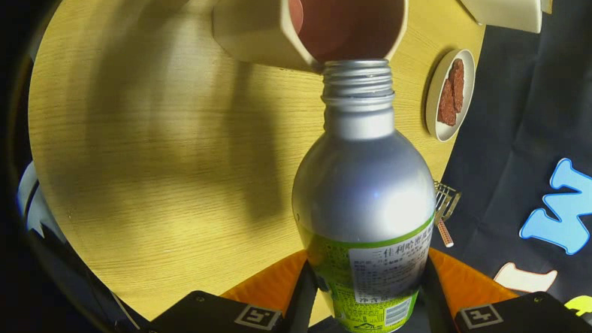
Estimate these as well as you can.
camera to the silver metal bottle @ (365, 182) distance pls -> 0.08 m.
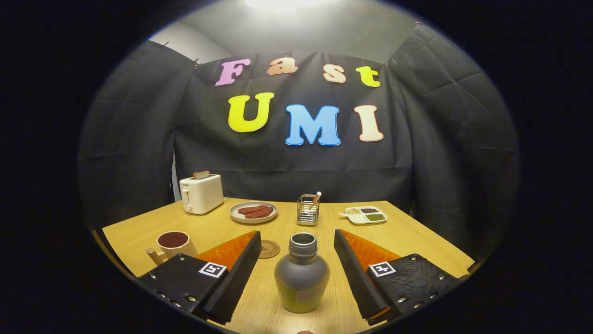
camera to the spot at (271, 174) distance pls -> 0.90 m.
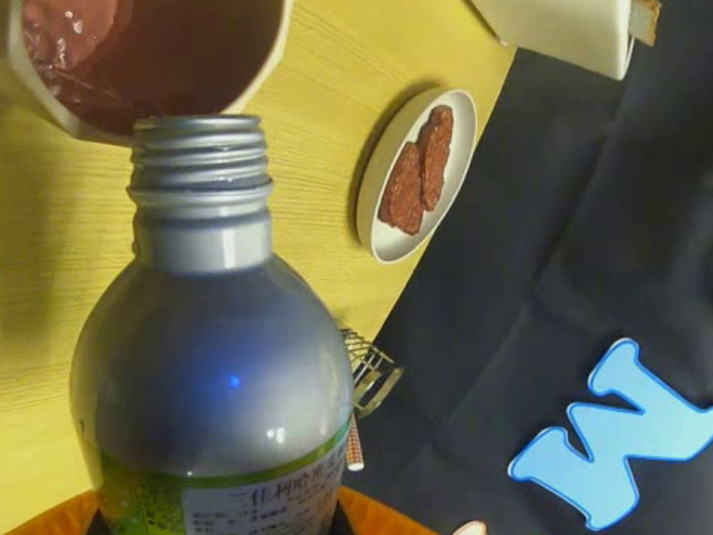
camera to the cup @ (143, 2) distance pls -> 0.15 m.
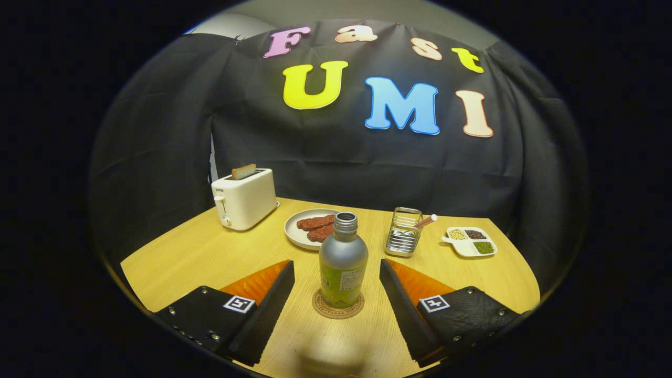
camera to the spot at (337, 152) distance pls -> 0.72 m.
